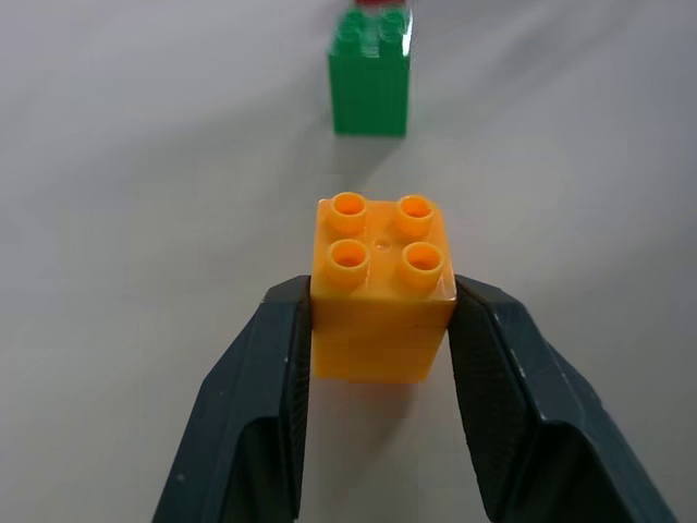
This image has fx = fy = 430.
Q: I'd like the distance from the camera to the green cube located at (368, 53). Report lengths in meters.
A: 0.163 m
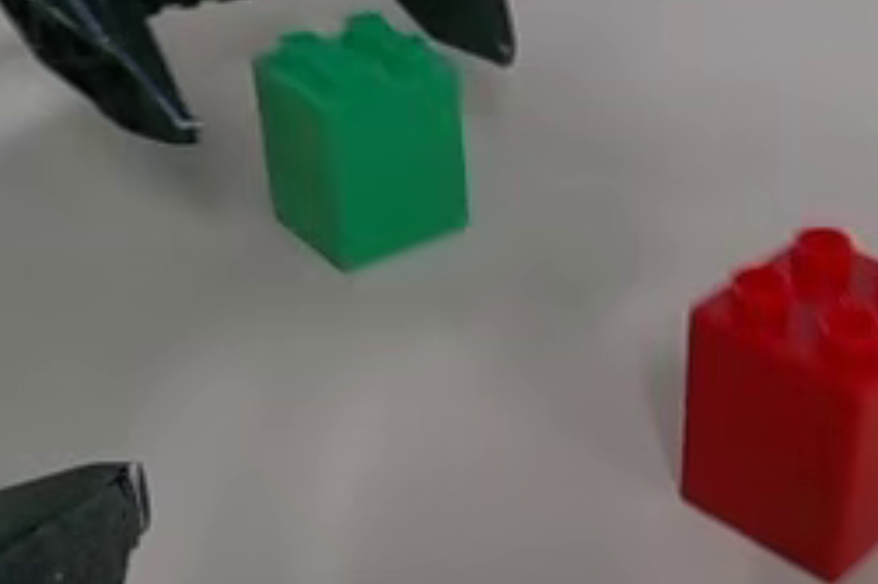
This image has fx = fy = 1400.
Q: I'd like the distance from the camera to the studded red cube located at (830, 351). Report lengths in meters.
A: 0.189 m
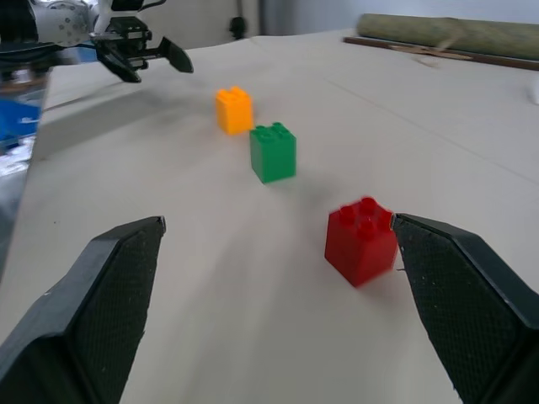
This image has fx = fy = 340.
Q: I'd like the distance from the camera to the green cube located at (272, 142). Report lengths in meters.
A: 0.265 m
